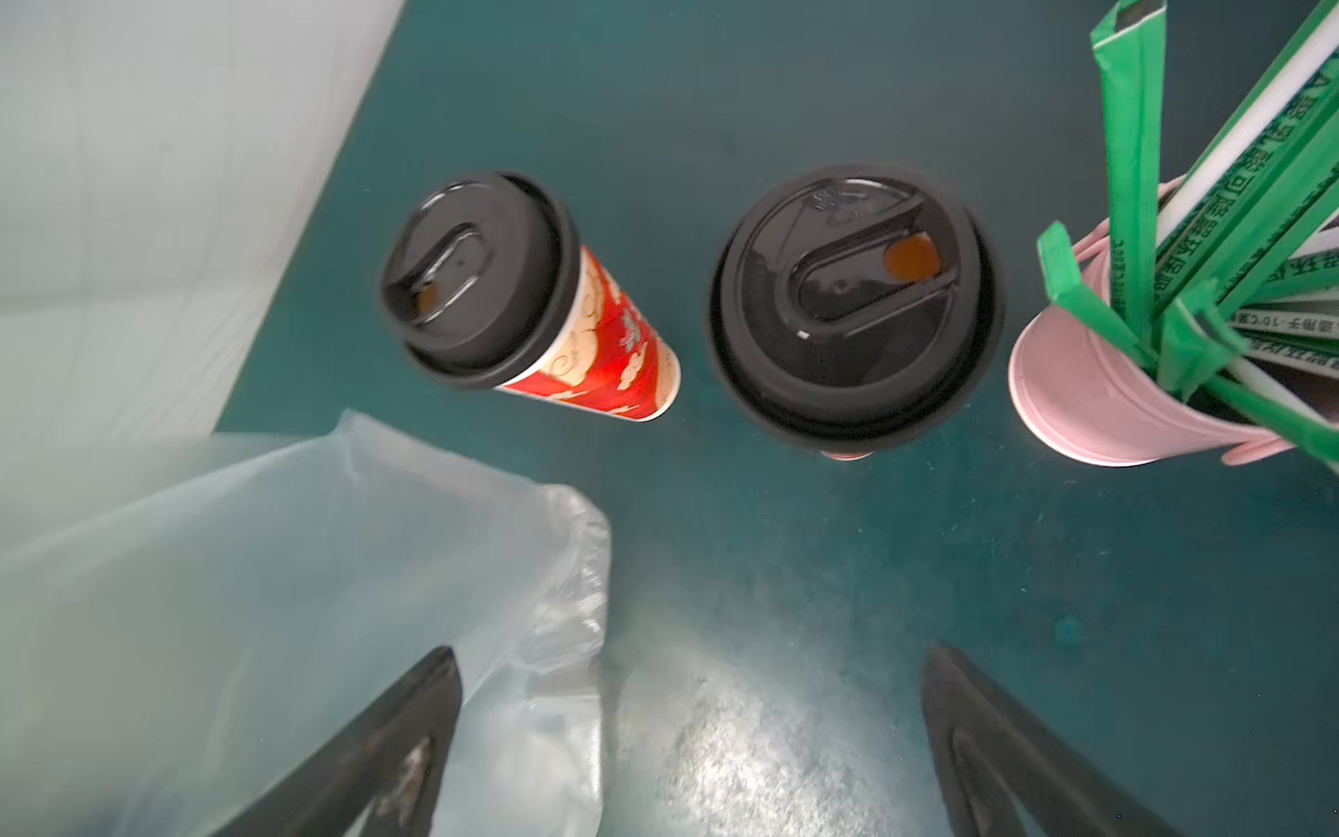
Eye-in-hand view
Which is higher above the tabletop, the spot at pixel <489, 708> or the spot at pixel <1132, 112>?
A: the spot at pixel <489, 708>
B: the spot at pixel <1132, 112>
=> B: the spot at pixel <1132, 112>
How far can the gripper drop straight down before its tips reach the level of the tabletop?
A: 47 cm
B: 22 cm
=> B: 22 cm
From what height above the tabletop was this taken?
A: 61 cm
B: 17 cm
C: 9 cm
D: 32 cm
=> D: 32 cm
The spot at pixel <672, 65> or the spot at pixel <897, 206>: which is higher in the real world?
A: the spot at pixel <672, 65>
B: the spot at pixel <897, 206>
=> B: the spot at pixel <897, 206>
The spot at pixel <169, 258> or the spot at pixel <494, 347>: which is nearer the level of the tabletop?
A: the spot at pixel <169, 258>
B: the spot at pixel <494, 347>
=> A: the spot at pixel <169, 258>
